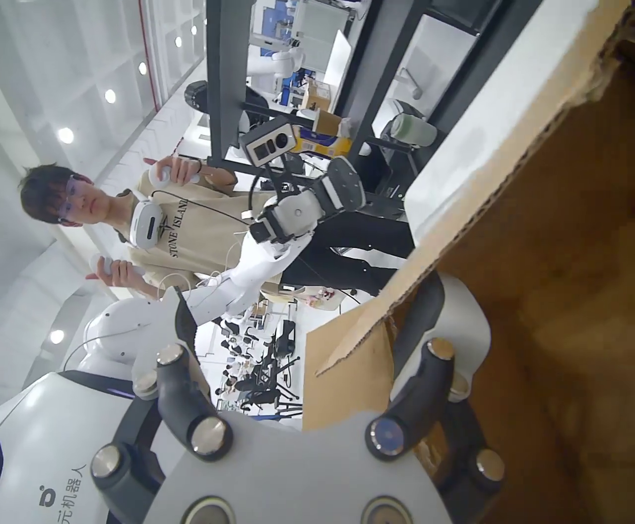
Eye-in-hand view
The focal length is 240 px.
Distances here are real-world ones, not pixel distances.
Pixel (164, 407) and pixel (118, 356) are 0.442 m apart.
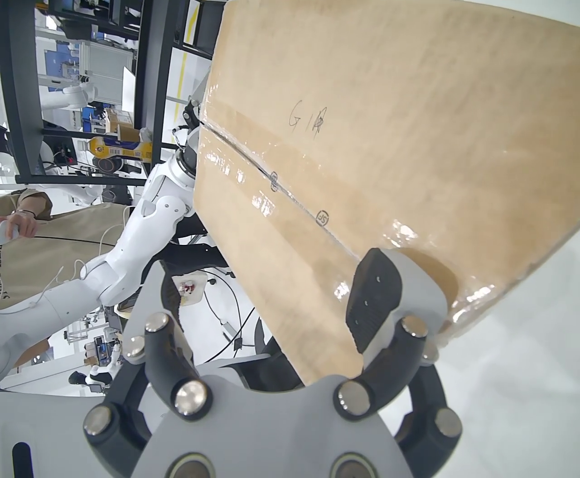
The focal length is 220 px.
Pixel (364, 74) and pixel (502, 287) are 0.120 m apart.
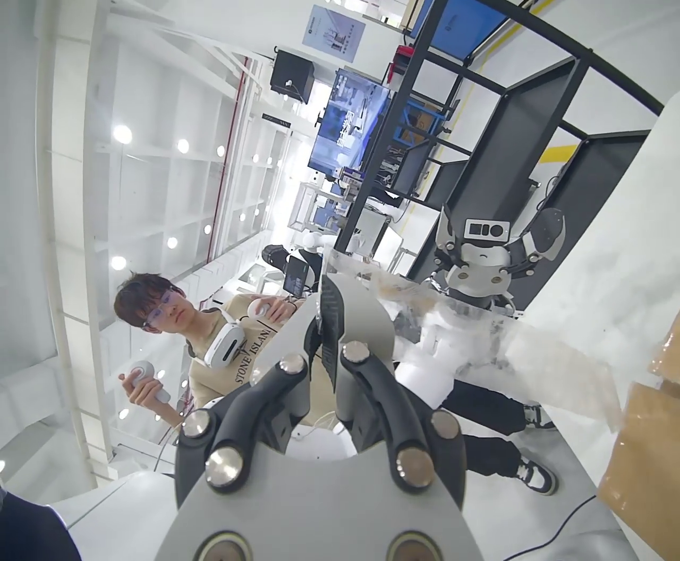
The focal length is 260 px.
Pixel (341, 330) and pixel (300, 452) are 0.423 m apart.
